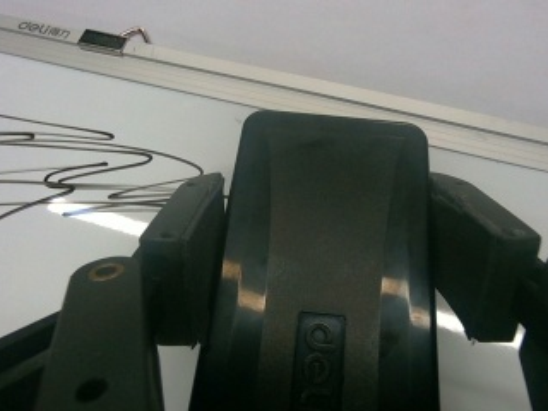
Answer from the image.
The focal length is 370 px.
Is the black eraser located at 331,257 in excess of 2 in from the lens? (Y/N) Y.
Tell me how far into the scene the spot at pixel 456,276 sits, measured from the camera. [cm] 7.6 cm.
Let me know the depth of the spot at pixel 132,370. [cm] 4.9 cm.
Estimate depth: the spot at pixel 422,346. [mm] 70 mm.
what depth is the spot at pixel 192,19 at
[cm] 17.0 cm.
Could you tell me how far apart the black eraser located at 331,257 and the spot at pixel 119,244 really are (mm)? 76 mm.
